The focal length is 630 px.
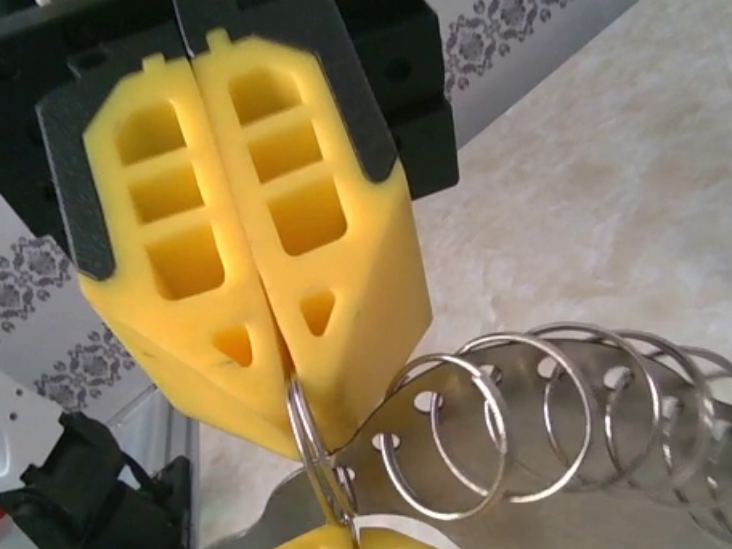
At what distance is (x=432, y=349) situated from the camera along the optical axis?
19.40 inches

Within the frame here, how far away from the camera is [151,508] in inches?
19.65

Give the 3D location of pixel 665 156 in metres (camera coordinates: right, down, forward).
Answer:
(0.226, -0.089, 0.486)

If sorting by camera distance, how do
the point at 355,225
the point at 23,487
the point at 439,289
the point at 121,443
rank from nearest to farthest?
the point at 355,225 → the point at 23,487 → the point at 439,289 → the point at 121,443

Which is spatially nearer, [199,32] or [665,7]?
[199,32]

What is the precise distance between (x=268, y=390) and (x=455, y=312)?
1.418 ft

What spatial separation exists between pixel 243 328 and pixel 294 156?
30 millimetres

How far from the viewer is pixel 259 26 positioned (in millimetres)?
107

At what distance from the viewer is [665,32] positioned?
0.63m

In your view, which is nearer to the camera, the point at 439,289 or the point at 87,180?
the point at 87,180

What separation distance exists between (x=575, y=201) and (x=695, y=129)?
3.92 inches

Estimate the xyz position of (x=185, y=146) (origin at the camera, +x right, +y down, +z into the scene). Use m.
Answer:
(-0.030, -0.021, 0.107)

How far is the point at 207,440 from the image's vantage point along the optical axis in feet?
1.99

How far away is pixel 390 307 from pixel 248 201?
27mm

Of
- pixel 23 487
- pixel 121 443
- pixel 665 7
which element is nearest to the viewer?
pixel 23 487

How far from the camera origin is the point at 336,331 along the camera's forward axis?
0.09 meters

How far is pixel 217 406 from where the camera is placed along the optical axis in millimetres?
92

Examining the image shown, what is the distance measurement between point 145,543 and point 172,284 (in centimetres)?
46.4

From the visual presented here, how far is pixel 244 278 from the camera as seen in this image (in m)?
0.09

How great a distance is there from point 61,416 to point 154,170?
42.9cm

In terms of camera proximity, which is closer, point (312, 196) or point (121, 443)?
point (312, 196)

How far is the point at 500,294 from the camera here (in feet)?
1.60

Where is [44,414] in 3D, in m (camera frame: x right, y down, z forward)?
(-0.235, 0.102, 0.448)
